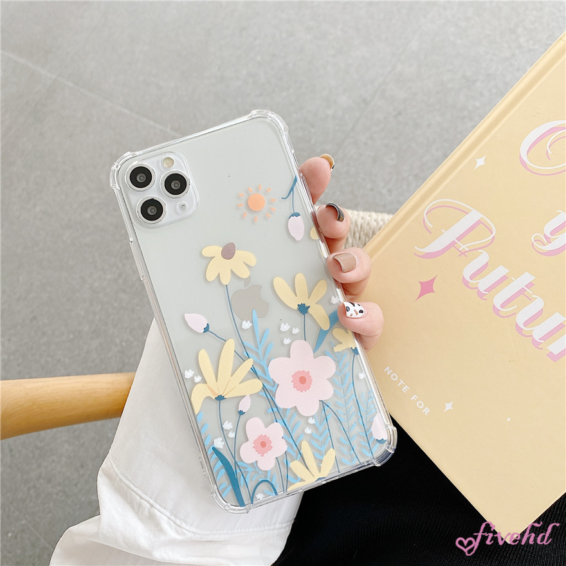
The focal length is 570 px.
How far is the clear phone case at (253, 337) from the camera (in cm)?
23.6
